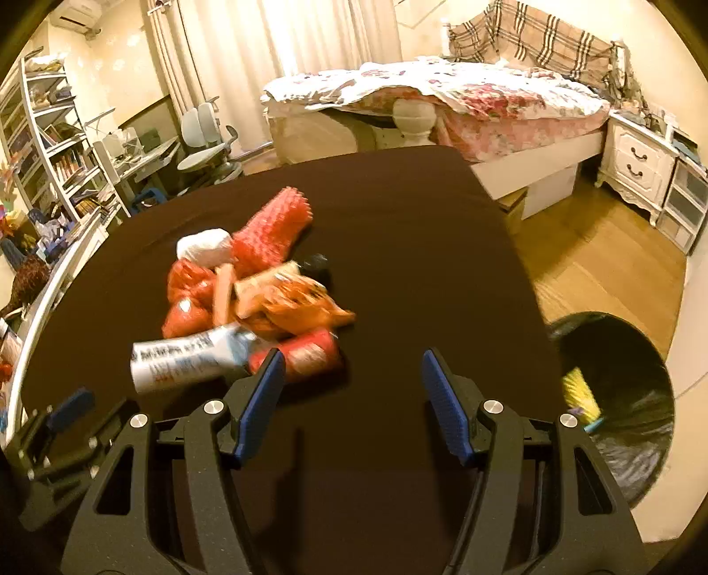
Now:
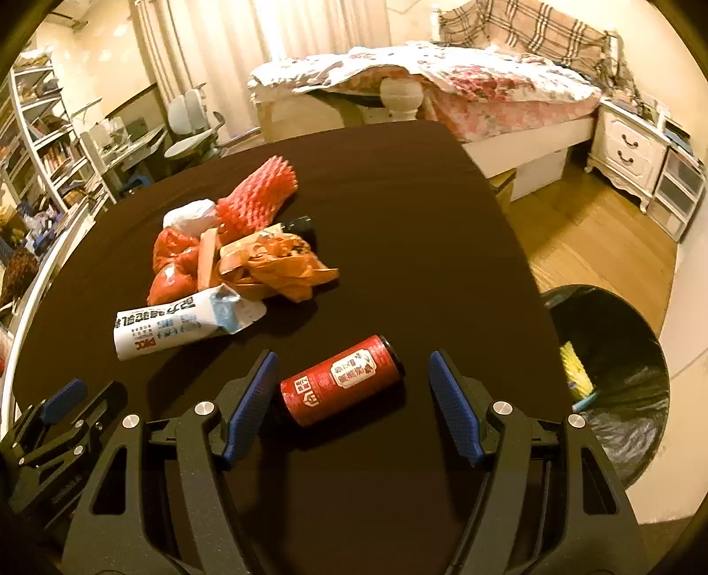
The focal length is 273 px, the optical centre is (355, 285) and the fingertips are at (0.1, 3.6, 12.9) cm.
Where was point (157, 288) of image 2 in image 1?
[173, 321]
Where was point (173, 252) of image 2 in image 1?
[188, 285]
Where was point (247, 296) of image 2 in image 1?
[263, 336]
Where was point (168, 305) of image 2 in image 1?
[184, 340]
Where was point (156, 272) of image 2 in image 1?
[171, 303]
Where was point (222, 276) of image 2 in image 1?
[238, 317]
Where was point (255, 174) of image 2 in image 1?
[270, 207]
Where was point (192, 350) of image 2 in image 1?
[209, 383]
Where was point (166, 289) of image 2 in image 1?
[182, 324]
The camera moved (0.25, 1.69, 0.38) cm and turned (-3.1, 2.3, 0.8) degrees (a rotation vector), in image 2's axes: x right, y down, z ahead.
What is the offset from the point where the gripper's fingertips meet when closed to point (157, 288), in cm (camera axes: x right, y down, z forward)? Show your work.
In image 1: (173, 321)
Lens distortion: too large to triangulate
Depth ≈ 15.4 cm
Right of the camera ≈ -13.8 cm
Down from the camera ≈ 0.2 cm
Offset = (right, down, depth) − fingertips = (-13.8, 0.2, 15.4) − (0.1, 3.6, 12.9) = (-13.9, -3.4, 2.5) cm
Would closing now pinch that exact spot? no
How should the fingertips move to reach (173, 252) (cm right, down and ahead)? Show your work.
In image 1: (188, 285)
Lens distortion: too large to triangulate
Depth ≈ 17.3 cm
Right of the camera ≈ -13.8 cm
Down from the camera ≈ -2.5 cm
Offset = (right, down, depth) − fingertips = (-13.8, -2.5, 17.3) − (0.1, 3.6, 12.9) = (-13.9, -6.1, 4.4) cm
Would closing now pinch that exact spot? no
